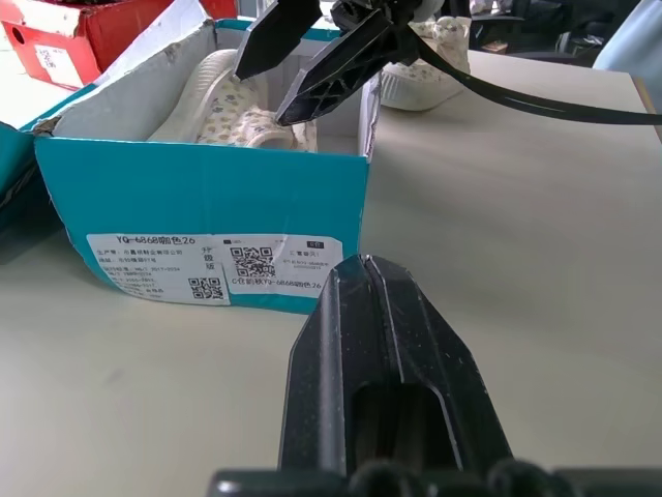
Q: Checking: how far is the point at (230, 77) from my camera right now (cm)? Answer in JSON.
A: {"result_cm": 23.7}
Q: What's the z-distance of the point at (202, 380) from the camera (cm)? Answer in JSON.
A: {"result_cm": 16.5}
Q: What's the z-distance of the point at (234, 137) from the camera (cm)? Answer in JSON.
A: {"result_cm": 21.3}
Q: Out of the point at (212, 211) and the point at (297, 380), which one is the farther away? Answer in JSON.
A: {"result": "point at (212, 211)"}
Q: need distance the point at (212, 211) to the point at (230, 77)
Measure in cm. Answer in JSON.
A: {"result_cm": 12.2}
